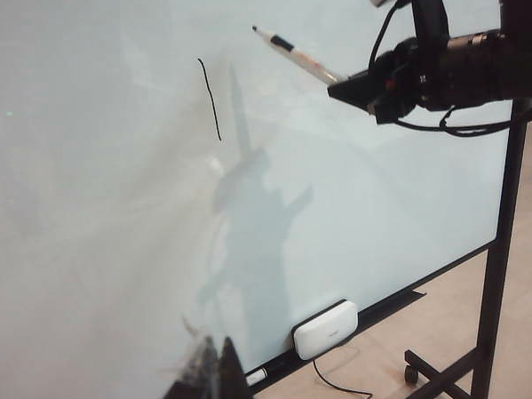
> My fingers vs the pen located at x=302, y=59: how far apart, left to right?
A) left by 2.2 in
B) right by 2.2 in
B
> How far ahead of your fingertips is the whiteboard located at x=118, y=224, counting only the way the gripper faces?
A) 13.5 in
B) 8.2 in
A
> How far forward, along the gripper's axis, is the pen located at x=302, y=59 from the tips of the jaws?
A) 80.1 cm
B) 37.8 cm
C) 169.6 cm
B
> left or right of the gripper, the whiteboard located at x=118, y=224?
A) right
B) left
B
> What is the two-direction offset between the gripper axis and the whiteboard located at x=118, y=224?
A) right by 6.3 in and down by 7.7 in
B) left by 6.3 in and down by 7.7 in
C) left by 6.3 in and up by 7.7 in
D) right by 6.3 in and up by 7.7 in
B
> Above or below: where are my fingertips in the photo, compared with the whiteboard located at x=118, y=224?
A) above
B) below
B
